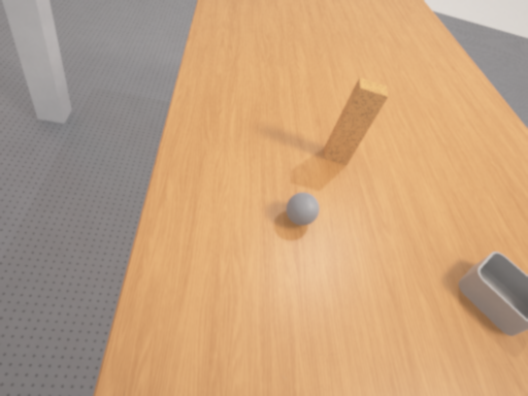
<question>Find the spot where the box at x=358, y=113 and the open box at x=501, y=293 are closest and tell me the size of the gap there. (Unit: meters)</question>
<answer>Roughly 0.21m</answer>
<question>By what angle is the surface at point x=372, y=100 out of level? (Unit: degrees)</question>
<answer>Roughly 90 degrees</answer>
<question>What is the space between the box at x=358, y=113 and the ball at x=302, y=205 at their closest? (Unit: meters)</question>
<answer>Roughly 0.11m</answer>
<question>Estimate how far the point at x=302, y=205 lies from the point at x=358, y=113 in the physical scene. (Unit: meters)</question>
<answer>Roughly 0.15m</answer>
